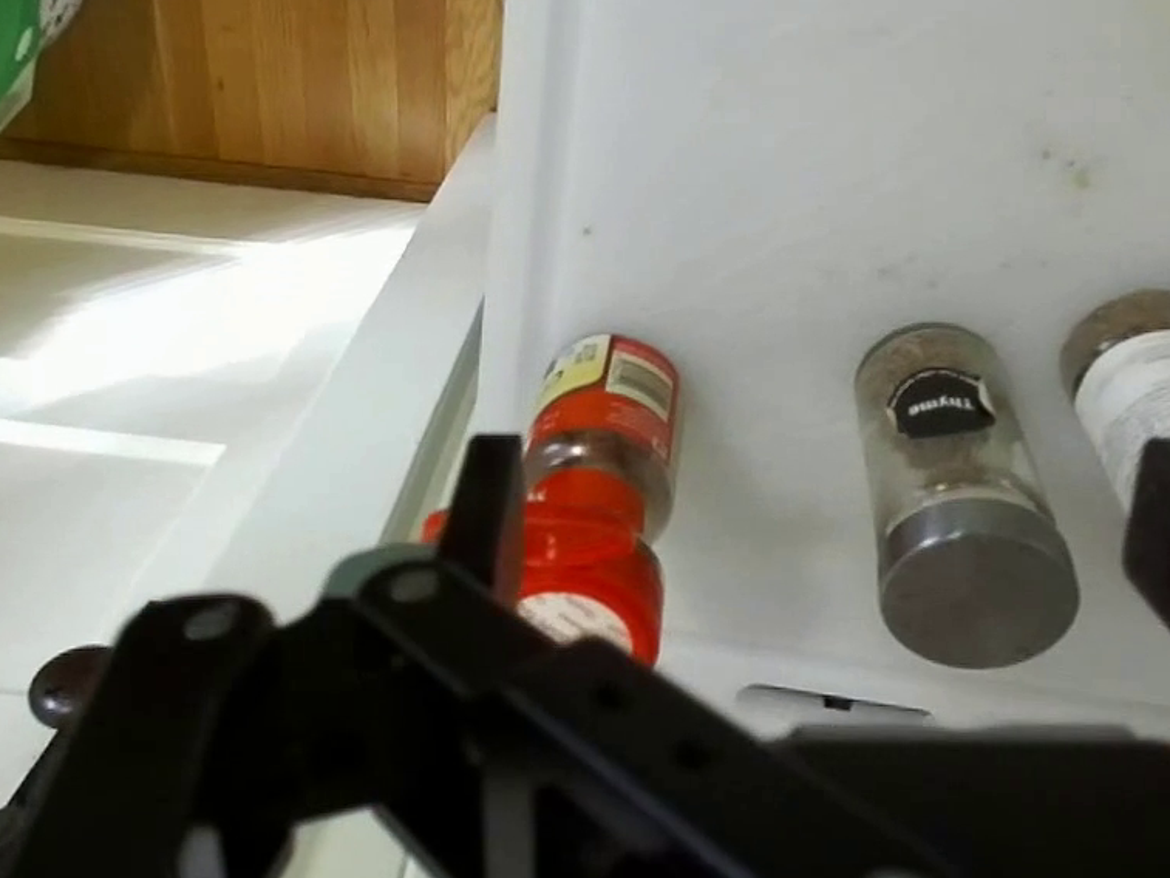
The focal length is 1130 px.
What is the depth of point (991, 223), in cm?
31.1
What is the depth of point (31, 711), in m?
0.64
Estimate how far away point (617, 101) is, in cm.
30.6
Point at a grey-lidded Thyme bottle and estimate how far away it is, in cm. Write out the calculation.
Pixel: (976, 571)
Opposite edges: (873, 506), (1037, 486)
Size in pixels = sqrt((1037 - 873)^2 + (506 - 486)^2) = 165 px
True size ≈ 3.8 cm
Distance = focal length * true size / size in pixels = 1130 * 3.8 / 165 = 26.0 cm
